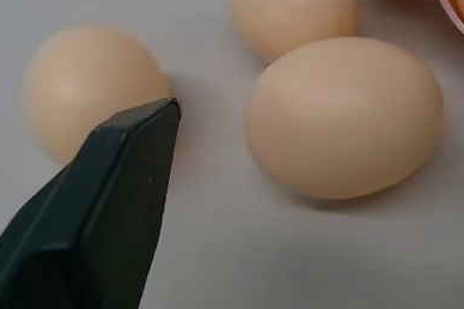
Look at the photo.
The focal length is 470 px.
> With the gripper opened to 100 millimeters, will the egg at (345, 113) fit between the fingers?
yes
